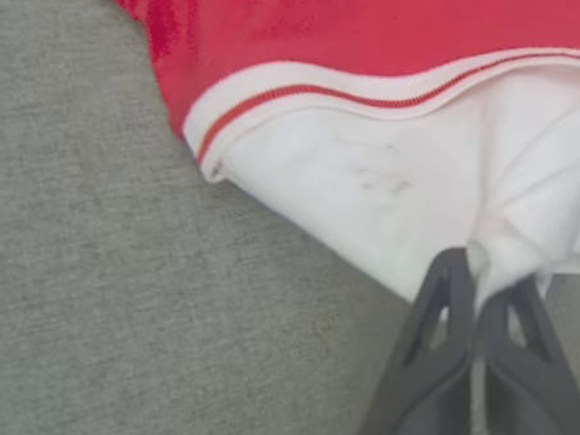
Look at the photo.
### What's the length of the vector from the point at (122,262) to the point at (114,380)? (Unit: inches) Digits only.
1.2

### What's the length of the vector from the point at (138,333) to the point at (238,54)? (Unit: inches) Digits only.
3.2

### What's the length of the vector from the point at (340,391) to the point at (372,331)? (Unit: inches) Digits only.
0.7

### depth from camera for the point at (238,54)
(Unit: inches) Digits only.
7.7

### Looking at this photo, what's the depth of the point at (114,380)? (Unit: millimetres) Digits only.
177

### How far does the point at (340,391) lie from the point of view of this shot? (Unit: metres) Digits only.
0.180

